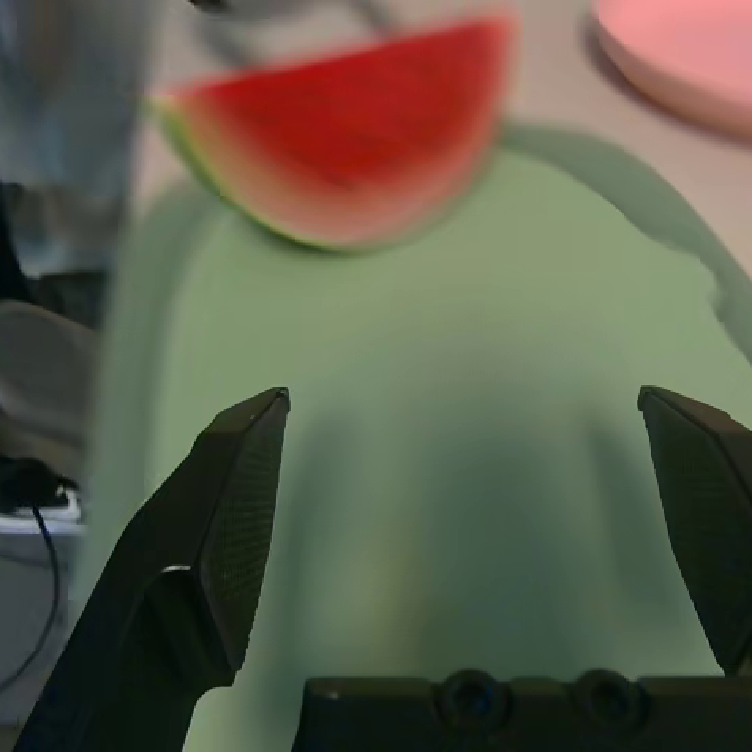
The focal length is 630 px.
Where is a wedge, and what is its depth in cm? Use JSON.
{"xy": [345, 136], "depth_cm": 20.6}
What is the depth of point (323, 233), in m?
0.213
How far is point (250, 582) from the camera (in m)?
0.100
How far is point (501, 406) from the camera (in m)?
0.187
